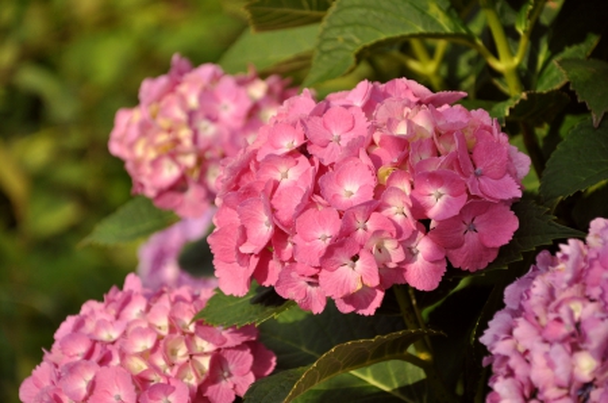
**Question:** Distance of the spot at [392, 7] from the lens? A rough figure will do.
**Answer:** About 77 cm.

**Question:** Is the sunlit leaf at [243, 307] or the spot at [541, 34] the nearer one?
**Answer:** The sunlit leaf at [243, 307].

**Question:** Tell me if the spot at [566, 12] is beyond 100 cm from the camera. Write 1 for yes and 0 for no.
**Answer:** 0

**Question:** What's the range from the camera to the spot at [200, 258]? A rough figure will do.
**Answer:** About 102 cm.

